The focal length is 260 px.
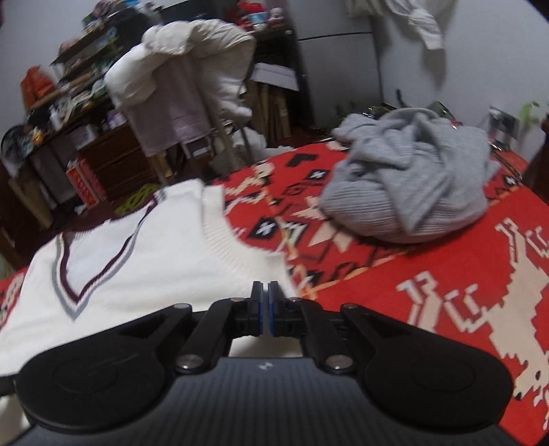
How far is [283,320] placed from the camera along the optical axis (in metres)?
0.09

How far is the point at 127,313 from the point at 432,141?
0.30 meters

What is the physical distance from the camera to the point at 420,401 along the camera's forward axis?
0.126 ft

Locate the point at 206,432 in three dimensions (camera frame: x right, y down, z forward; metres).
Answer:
(-0.012, 0.037, 0.034)

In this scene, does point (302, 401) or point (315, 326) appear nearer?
point (302, 401)

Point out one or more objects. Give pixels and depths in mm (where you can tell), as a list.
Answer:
- vest (144, 270)
- crumpled grey sweater (408, 185)
- red cloth (428, 274): 160 mm

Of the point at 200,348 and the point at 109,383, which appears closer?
the point at 109,383

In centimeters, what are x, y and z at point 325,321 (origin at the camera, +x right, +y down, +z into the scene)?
(1.8, 3.0, 8.0)

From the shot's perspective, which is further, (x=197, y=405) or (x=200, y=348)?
(x=200, y=348)

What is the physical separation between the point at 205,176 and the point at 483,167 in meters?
1.38

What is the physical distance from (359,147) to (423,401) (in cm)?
18.6

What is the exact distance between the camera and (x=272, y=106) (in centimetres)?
127.6

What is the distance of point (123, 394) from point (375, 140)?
0.711 ft

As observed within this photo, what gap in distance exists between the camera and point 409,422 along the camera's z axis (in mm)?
34

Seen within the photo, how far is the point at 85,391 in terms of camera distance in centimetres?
3.6

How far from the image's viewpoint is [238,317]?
9.2 cm

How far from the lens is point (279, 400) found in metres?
0.04

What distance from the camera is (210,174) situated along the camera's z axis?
1384 millimetres
